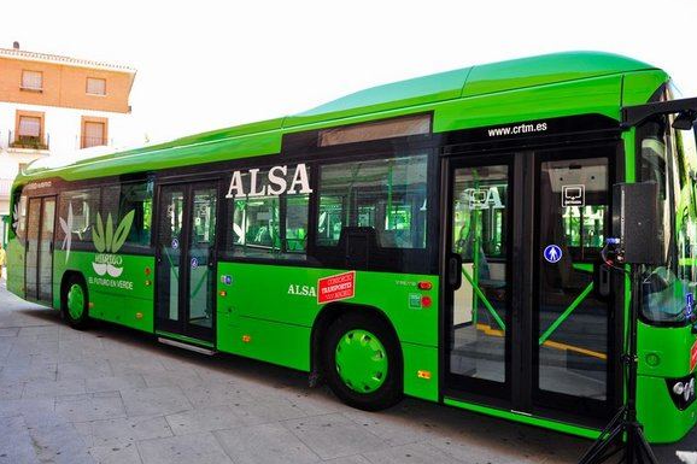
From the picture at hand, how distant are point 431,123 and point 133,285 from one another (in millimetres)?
5306

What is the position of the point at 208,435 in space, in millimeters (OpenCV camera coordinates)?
(-1159, 1681, 4704)

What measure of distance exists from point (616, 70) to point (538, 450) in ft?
9.81

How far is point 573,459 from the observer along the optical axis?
14.5 feet

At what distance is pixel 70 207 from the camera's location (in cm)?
987

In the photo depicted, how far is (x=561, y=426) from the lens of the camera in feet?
13.2

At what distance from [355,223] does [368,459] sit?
2.11m

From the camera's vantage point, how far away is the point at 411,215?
16.4ft

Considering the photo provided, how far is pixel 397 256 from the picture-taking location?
5.07m

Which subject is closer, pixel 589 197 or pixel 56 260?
pixel 589 197

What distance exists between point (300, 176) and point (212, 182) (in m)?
1.61

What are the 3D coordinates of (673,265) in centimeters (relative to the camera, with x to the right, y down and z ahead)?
(227, 24, 399)

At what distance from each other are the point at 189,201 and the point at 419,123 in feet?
11.8

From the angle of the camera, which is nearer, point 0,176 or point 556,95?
point 556,95

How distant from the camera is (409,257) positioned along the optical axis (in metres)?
4.98

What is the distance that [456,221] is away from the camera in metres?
4.74

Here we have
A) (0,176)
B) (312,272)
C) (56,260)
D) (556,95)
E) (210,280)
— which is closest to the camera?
(556,95)

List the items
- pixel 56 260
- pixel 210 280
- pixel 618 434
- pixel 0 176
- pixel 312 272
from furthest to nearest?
pixel 0 176 > pixel 56 260 > pixel 210 280 > pixel 312 272 > pixel 618 434

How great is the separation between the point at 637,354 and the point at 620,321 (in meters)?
0.26

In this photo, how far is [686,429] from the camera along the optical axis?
13.0 ft

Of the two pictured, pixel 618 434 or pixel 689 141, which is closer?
pixel 618 434

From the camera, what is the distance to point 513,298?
4365mm

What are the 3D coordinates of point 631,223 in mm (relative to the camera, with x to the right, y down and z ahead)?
(1747, -52, 3521)
